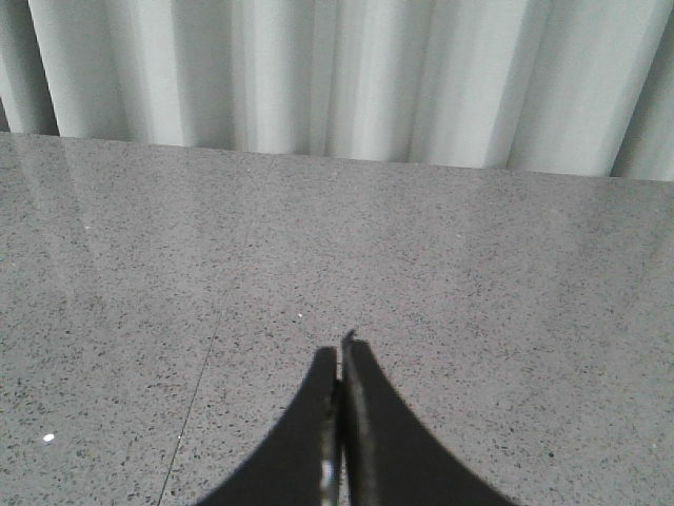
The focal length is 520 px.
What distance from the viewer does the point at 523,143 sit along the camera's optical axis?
70.1 cm

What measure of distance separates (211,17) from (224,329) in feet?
1.29

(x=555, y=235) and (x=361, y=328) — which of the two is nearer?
(x=361, y=328)

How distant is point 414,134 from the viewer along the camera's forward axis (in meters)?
0.69

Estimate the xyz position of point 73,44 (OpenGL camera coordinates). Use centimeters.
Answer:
(-31.0, 23.3, -62.2)

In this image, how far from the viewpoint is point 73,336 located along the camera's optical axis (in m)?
0.39

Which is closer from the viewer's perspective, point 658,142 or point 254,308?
point 254,308

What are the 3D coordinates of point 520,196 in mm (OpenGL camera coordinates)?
(224, 53, -622)

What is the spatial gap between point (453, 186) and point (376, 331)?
28.2 centimetres

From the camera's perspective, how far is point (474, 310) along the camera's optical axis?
0.45 meters

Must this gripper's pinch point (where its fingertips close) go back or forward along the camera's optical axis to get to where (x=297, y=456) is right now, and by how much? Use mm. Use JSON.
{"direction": "back", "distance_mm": 44}

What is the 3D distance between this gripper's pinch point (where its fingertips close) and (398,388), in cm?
26.9

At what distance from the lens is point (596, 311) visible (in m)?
0.46

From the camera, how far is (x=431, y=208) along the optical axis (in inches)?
23.11

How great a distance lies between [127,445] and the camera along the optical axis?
0.32 metres

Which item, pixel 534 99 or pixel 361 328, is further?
pixel 534 99

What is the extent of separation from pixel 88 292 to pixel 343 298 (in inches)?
8.37

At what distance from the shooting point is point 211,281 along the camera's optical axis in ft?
1.49

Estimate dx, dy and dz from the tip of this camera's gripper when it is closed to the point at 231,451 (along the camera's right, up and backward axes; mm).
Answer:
(-66, -98, -206)

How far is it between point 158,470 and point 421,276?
10.73 inches

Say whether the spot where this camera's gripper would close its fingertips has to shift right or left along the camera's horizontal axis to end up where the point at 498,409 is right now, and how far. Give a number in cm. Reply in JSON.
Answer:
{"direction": "right", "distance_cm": 11.2}

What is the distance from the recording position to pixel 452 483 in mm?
65

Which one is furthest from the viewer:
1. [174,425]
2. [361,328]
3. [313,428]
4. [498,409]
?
[361,328]

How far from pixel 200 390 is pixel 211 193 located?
0.905 feet

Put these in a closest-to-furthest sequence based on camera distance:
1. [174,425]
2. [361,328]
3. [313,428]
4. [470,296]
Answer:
[313,428], [174,425], [361,328], [470,296]

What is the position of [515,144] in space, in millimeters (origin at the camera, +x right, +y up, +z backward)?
(246, 130, -705)

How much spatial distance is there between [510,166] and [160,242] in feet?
1.57
